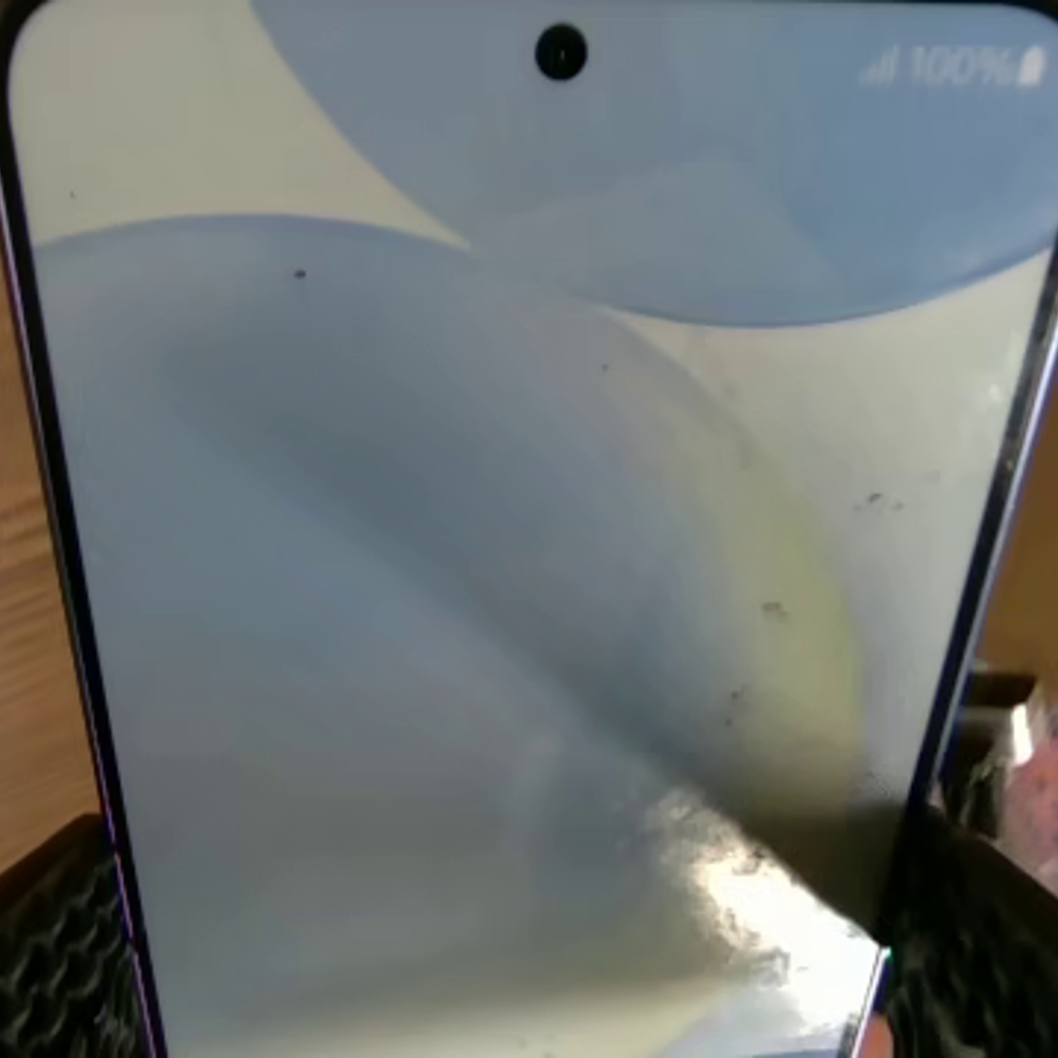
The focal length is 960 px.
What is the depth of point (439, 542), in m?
0.076
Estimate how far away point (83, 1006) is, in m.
0.084
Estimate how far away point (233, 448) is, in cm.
7.3
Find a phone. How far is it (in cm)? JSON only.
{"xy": [545, 298], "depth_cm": 6.9}
